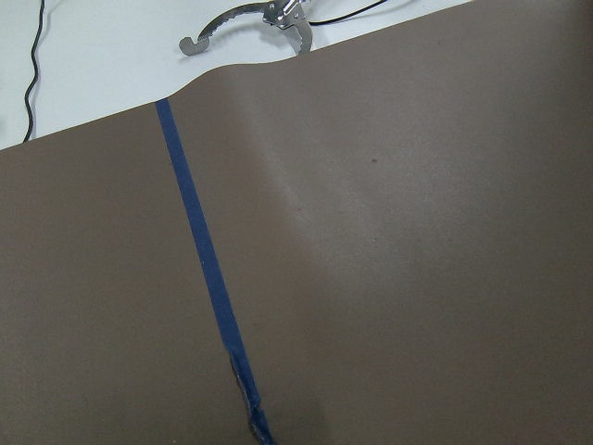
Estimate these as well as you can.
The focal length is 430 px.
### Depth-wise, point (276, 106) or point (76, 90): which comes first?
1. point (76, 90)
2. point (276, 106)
2.

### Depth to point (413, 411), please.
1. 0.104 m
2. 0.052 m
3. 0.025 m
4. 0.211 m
4.

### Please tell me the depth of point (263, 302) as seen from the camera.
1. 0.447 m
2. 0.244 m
2.

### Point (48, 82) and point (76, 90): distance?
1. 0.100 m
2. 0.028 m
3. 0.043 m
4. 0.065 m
3.

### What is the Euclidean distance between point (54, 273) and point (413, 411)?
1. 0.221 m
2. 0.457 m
1.

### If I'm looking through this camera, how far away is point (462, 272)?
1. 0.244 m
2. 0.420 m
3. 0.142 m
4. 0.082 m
1.

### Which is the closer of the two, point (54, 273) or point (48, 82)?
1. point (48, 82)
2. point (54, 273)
2.

